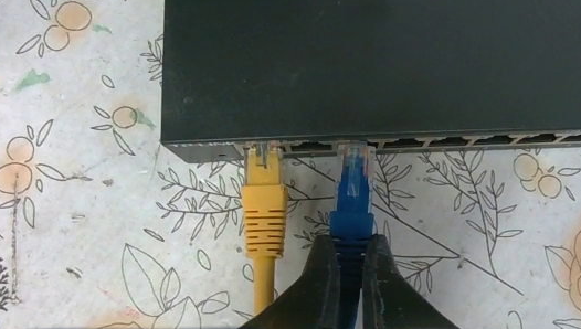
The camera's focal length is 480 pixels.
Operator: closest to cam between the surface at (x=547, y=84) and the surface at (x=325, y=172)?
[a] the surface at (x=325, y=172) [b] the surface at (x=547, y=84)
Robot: b
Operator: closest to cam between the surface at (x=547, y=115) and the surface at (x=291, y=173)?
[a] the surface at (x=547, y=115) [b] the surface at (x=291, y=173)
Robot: a
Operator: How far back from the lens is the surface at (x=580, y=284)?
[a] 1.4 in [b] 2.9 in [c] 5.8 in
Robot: c
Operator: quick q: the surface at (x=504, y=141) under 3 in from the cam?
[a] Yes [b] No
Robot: b
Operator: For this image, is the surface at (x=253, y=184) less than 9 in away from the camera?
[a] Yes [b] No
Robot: a
